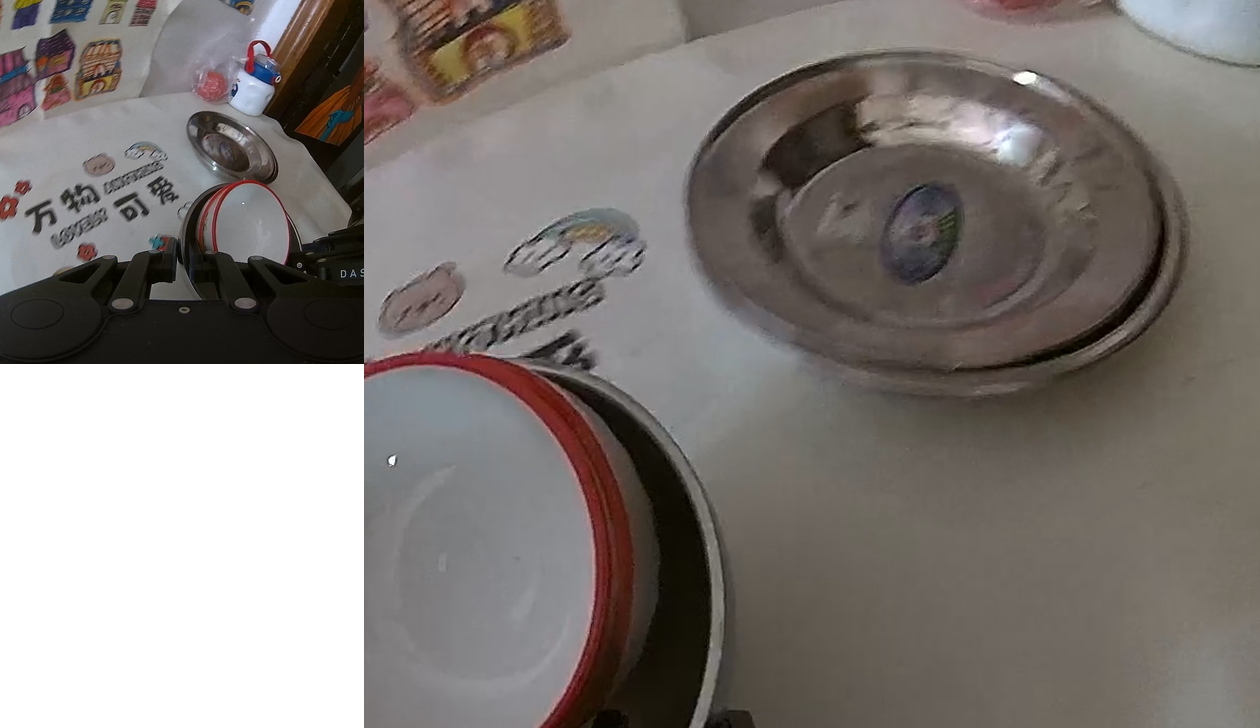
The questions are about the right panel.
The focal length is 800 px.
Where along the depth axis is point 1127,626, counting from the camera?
It's roughly 19.5 centimeters from the lens.
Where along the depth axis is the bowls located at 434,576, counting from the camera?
It's roughly 13.3 centimeters from the lens.
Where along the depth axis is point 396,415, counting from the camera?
It's roughly 13.7 centimeters from the lens.
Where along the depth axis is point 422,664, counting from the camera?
It's roughly 12.6 centimeters from the lens.
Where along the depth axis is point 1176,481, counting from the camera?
It's roughly 21.9 centimeters from the lens.
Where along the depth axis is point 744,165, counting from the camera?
It's roughly 28.2 centimeters from the lens.
